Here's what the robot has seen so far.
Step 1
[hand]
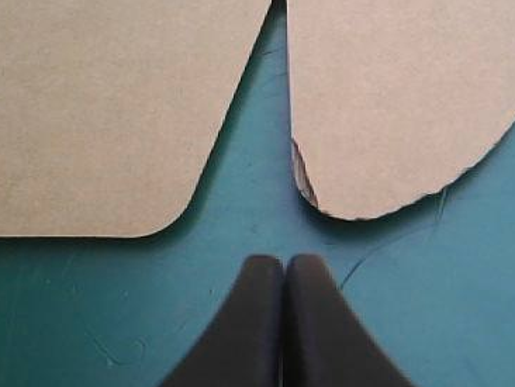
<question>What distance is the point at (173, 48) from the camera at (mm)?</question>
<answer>244 mm</answer>
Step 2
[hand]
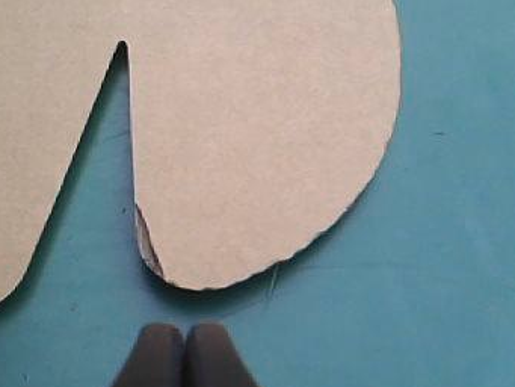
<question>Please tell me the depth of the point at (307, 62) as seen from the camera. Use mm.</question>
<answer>256 mm</answer>
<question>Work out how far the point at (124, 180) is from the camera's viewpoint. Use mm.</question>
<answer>233 mm</answer>
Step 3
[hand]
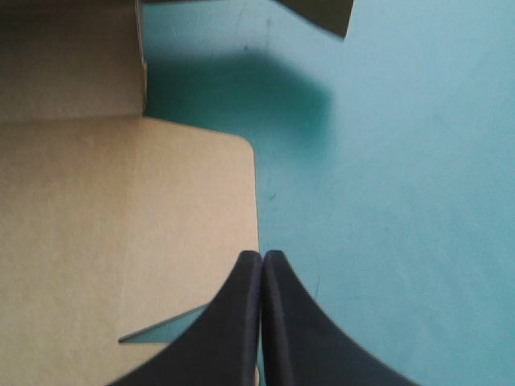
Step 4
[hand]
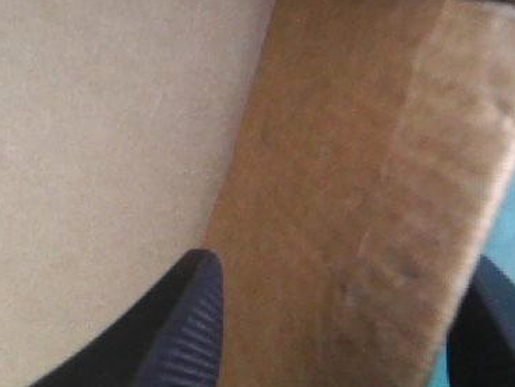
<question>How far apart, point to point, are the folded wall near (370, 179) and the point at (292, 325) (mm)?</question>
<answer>34 mm</answer>
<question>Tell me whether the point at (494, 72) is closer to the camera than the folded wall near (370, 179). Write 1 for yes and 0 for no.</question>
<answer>1</answer>
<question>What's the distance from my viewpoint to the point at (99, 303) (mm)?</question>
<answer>221 mm</answer>
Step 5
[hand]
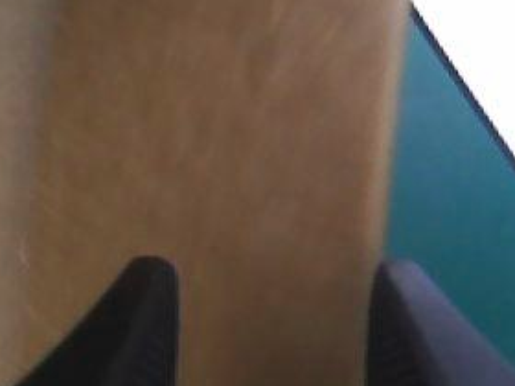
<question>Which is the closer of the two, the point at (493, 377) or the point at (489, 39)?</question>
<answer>the point at (493, 377)</answer>
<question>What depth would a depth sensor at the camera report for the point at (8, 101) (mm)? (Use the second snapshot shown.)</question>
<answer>237 mm</answer>
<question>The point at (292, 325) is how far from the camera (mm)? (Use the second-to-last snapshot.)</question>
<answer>129 mm</answer>
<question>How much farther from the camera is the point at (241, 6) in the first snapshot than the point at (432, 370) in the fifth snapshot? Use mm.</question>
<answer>155 mm</answer>
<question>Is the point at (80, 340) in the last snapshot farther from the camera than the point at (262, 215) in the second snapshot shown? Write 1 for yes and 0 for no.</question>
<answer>0</answer>
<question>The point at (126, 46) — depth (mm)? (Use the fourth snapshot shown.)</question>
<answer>204 mm</answer>
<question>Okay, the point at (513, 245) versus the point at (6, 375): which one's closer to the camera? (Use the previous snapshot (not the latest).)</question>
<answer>the point at (513, 245)</answer>
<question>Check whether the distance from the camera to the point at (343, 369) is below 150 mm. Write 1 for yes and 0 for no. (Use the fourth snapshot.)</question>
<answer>1</answer>
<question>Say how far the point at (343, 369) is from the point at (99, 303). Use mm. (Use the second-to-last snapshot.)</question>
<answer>127 mm</answer>
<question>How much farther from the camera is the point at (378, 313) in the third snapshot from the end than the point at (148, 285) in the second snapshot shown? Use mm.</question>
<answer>45 mm</answer>
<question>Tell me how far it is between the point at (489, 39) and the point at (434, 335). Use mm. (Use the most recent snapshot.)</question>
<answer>215 mm</answer>
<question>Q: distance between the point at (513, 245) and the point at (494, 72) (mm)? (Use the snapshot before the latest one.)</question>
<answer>123 mm</answer>
